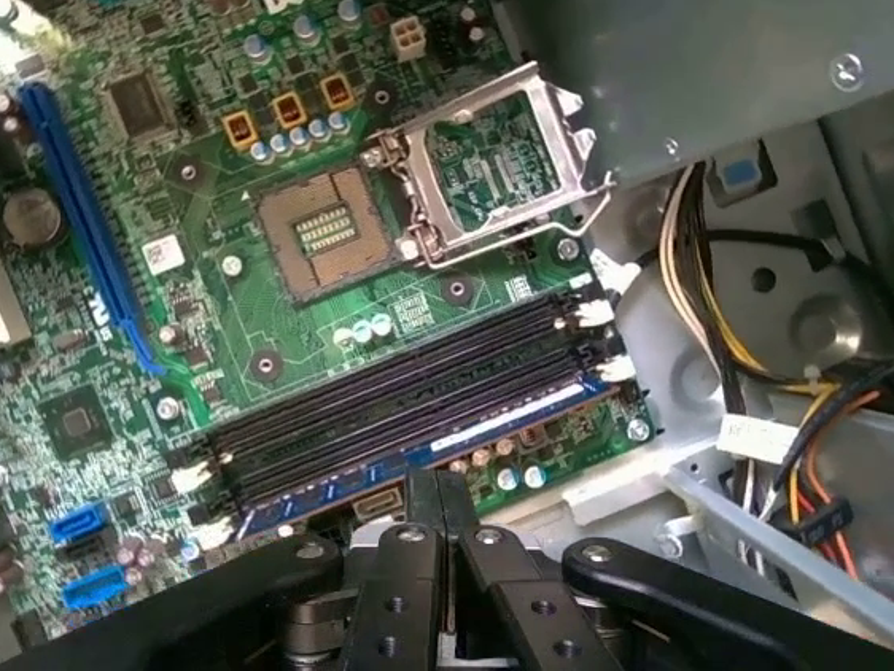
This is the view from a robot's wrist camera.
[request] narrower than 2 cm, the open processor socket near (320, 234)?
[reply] no
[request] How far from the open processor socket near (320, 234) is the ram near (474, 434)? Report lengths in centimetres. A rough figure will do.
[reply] Looks like 9 cm.
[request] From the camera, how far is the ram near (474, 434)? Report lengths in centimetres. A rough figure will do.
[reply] Approximately 20 cm.
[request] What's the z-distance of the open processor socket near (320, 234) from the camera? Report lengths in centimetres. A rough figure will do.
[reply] 23 cm or so.
